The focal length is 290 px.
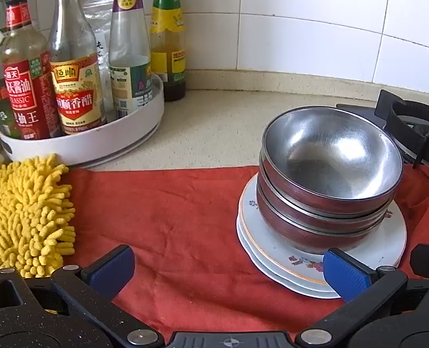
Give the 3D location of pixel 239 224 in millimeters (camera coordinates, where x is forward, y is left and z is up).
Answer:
(266, -23, -46)

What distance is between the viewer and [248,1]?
438 mm

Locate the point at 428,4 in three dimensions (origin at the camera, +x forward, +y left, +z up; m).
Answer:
(0.397, -0.419, 0.347)

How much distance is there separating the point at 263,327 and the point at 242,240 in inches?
3.23

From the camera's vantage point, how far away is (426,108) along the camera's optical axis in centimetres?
42.8

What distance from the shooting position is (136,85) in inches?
15.06

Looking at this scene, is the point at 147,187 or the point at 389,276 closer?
the point at 389,276

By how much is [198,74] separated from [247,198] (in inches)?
12.75

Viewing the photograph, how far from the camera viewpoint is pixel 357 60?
1.599ft

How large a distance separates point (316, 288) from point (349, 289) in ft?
0.40

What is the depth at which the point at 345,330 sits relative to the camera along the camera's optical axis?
0.06 metres

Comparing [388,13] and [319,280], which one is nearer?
[319,280]

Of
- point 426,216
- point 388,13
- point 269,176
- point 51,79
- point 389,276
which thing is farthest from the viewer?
point 388,13

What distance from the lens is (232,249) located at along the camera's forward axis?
0.27 m

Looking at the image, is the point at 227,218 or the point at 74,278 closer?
the point at 74,278

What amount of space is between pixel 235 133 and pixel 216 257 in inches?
8.37

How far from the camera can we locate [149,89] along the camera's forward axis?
400 mm

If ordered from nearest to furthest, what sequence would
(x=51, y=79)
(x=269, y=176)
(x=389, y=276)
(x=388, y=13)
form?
(x=389, y=276) → (x=269, y=176) → (x=51, y=79) → (x=388, y=13)

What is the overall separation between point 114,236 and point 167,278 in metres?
0.08

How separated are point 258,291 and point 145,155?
0.772 ft

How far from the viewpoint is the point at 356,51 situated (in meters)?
0.48

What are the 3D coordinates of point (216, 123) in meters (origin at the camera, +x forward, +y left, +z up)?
(0.450, -0.002, 0.079)

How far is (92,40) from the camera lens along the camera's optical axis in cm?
31.5
